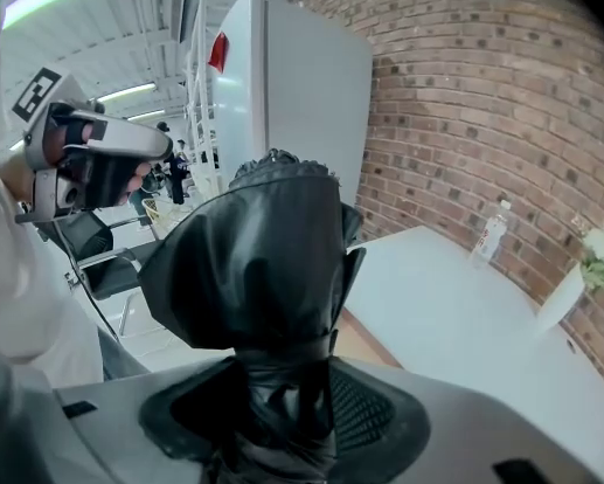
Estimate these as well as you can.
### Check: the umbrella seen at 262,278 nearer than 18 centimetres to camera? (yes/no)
yes

